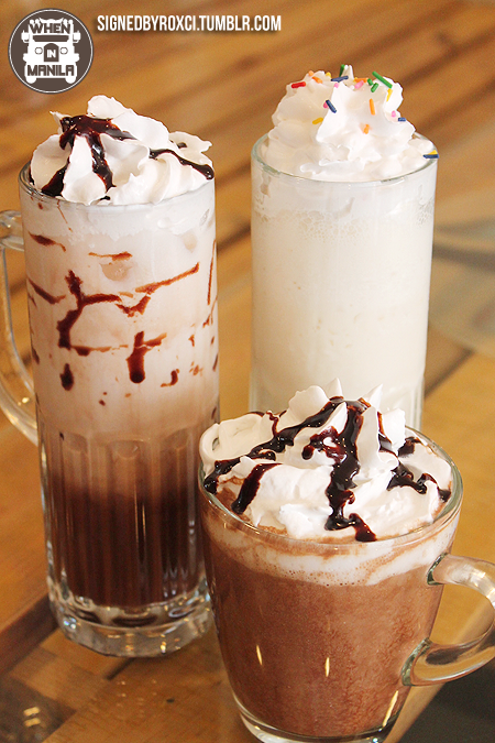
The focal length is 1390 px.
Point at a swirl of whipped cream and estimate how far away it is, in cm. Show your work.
Position in the image: (326, 468)
Endpoints: (200, 452), (451, 481)
Size in pixels = sqrt((451 - 200)^2 + (481 - 452)^2) = 253 px
Real size: about 8.5 cm
Depth = focal length * real size / size in pixels = 1390 * 8.5 / 253 = 46.7 cm
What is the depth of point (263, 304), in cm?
56.6
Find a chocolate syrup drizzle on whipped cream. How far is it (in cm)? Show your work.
Position in the image: (340, 468)
Endpoints: (215, 463), (448, 492)
Size in pixels = sqrt((448 - 215)^2 + (492 - 463)^2) = 235 px
Real size: about 7.9 cm
Depth = focal length * real size / size in pixels = 1390 * 7.9 / 235 = 46.7 cm
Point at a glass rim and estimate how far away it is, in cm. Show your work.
Position in the image: (352, 545)
Endpoints: (229, 521), (460, 501)
Size in pixels = sqrt((460 - 229)^2 + (521 - 501)^2) = 232 px
Real size: about 7.8 cm
Depth = focal length * real size / size in pixels = 1390 * 7.8 / 232 = 46.7 cm
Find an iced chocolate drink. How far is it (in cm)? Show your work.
Position in the image: (122, 373)
Endpoints: (113, 100), (131, 651)
Size in pixels = sqrt((131 - 113)^2 + (651 - 100)^2) = 551 px
Real size: about 20.1 cm
Depth = focal length * real size / size in pixels = 1390 * 20.1 / 551 = 50.7 cm
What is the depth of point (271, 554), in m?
0.457
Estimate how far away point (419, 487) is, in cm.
47.2
